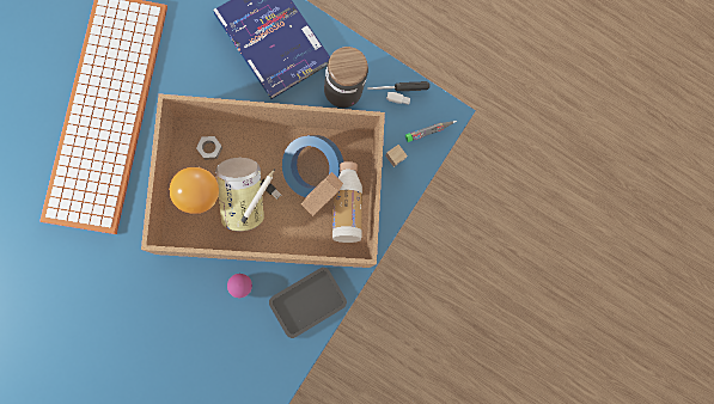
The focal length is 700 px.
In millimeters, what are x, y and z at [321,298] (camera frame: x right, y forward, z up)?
(-64, 1262, -172)

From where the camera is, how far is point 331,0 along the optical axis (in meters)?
2.129

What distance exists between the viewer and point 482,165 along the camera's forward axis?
2.094 metres

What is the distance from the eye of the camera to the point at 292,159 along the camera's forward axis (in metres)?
1.255

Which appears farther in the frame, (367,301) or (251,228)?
(367,301)

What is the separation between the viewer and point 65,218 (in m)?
1.232

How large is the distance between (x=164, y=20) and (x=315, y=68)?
0.296 m

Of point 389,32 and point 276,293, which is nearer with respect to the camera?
point 276,293

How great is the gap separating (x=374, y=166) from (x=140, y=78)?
45.7 centimetres

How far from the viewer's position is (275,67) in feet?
4.249

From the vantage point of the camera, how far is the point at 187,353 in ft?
4.046

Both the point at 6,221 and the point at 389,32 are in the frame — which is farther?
the point at 389,32

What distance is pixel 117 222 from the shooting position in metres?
1.243

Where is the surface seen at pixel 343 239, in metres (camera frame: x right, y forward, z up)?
(-0.022, 1.187, -0.064)

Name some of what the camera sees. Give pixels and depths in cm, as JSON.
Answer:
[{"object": "bottle", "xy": [348, 206], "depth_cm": 117.5}, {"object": "ball", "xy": [239, 286], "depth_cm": 121.4}, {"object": "marker", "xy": [427, 130], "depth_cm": 130.9}, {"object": "book", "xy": [272, 36], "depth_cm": 130.3}]

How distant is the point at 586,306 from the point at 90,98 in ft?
4.875

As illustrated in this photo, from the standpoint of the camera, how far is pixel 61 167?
1.244 meters

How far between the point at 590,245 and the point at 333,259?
1187mm
